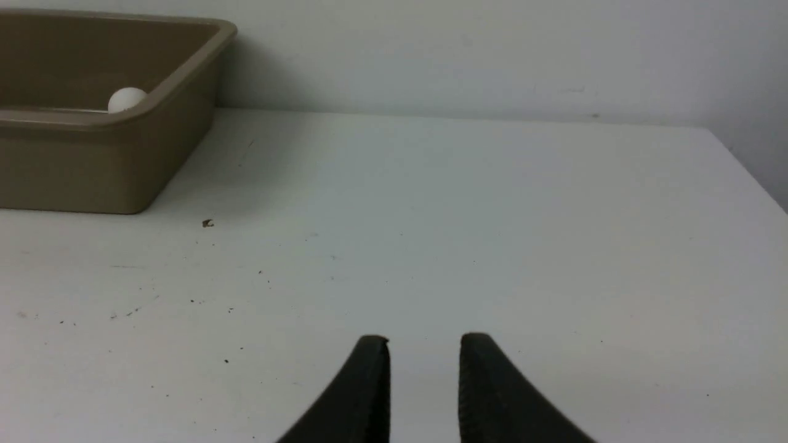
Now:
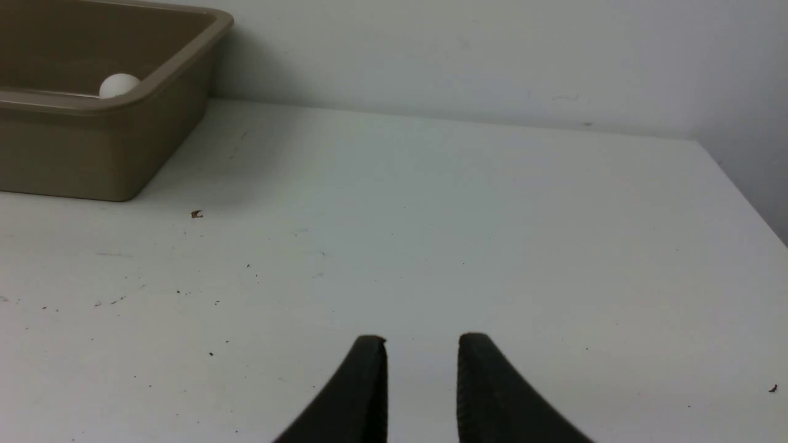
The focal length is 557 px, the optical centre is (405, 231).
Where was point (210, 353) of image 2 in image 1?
[225, 361]
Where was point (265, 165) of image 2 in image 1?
[273, 172]
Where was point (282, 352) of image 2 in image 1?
[295, 357]
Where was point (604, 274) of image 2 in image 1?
[616, 267]
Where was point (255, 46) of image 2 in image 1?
[259, 54]
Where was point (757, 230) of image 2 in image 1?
[772, 217]
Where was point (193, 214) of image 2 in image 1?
[204, 223]
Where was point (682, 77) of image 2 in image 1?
[689, 65]
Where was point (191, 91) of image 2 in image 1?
[198, 102]
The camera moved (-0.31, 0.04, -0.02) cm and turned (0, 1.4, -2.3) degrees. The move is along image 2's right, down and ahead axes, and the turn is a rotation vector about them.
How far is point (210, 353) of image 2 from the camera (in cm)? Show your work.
In image 1: (225, 361)
Lens distortion: small
Without the rotation = (225, 361) rotated by (0, -1.4, 2.3) degrees = (205, 354)
Disparity in x = 205 − 210 = -5 px, too small to triangulate
Depth by eye ≈ 30.6 cm
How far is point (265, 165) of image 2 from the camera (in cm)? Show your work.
In image 1: (273, 172)
Lens distortion: small
Without the rotation = (273, 172) rotated by (0, -1.4, 2.3) degrees = (261, 166)
Disparity in x = 261 − 265 = -4 px, too small to triangulate
Depth by eye ≈ 47.4 cm
